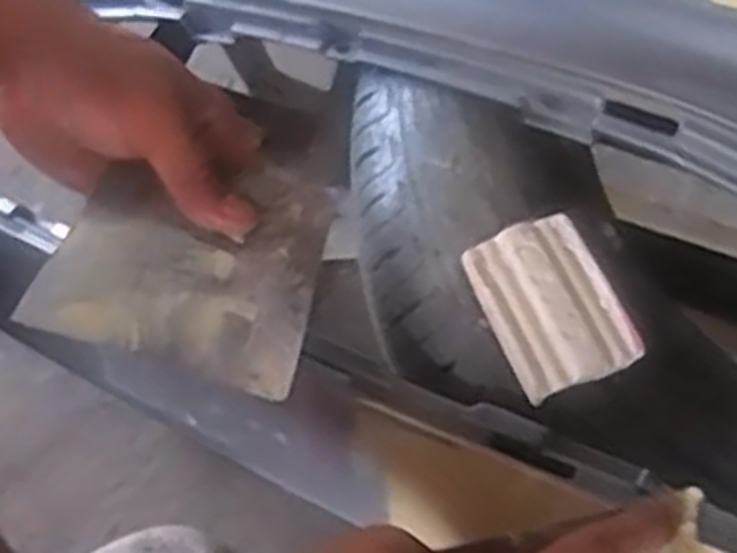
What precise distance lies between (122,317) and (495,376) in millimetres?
151

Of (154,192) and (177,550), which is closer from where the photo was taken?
(154,192)

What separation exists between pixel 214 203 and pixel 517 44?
150 millimetres

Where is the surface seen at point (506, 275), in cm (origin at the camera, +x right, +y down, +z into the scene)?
(5.5, 0.0, 42.8)

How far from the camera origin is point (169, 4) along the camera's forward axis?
56.8 centimetres

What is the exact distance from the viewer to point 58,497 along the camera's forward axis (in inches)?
50.89

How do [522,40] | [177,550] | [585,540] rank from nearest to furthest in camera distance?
[585,540] → [522,40] → [177,550]

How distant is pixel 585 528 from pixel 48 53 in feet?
0.860

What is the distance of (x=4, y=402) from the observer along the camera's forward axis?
1.330 metres

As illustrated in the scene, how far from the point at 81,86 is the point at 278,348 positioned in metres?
0.127

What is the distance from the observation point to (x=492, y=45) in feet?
1.535

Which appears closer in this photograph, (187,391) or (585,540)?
(585,540)

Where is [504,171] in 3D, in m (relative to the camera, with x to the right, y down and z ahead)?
(0.060, -0.046, 0.472)

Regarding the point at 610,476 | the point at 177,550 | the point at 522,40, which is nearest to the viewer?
the point at 610,476

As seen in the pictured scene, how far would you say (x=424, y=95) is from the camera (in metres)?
0.491

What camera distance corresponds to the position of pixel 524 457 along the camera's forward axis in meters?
0.412

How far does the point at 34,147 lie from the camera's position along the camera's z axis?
0.454m

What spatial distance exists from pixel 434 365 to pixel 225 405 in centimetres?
10.1

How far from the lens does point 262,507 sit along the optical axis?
124.4cm

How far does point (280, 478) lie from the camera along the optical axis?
1.588 feet

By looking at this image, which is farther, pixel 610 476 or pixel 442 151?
pixel 442 151

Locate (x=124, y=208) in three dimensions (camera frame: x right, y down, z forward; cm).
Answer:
(-10.1, -2.8, 44.1)

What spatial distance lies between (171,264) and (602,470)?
0.186 meters
